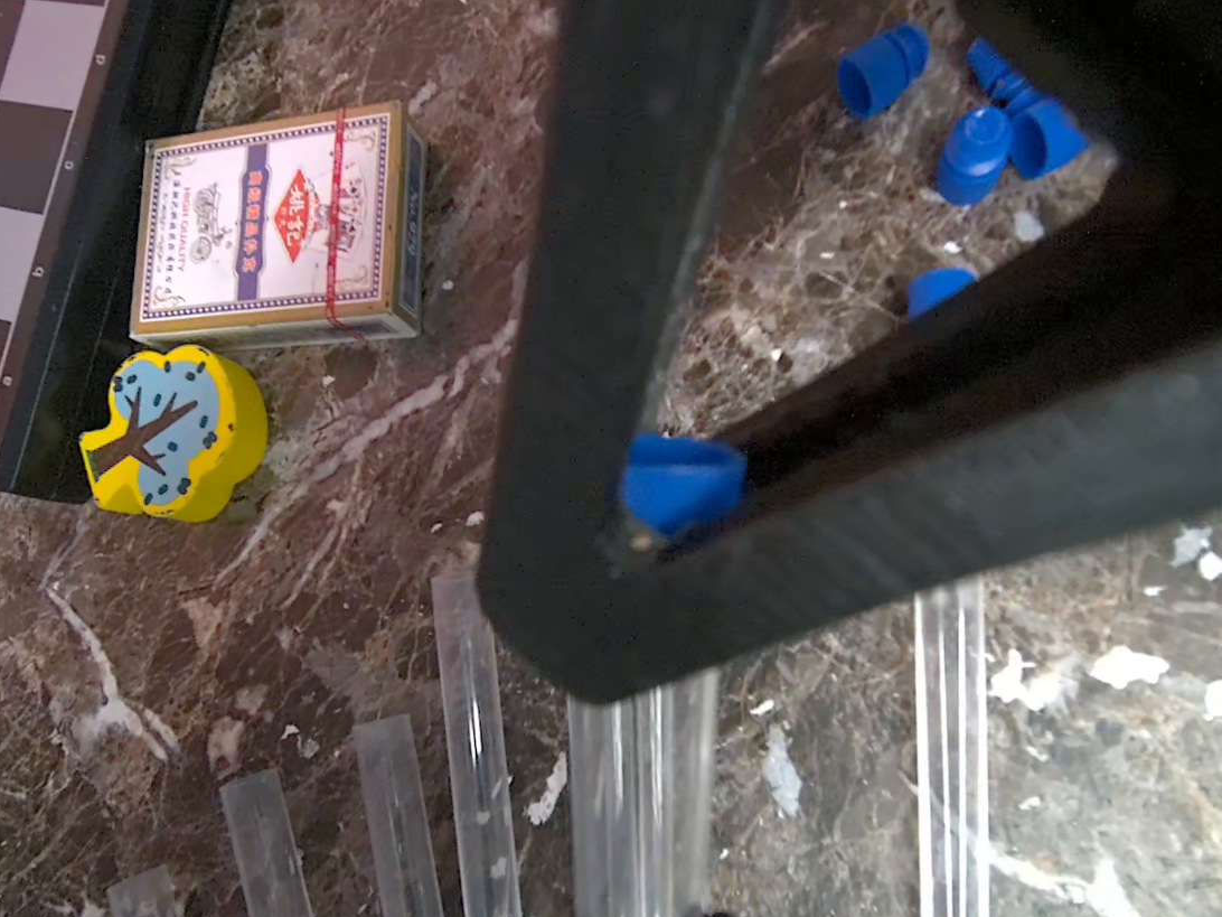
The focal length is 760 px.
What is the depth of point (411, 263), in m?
0.220
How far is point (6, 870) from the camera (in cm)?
24.0
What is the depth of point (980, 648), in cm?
17.9
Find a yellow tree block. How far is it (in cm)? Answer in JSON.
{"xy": [181, 440], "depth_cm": 22.4}
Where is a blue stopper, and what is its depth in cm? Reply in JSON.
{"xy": [882, 66], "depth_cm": 18.8}
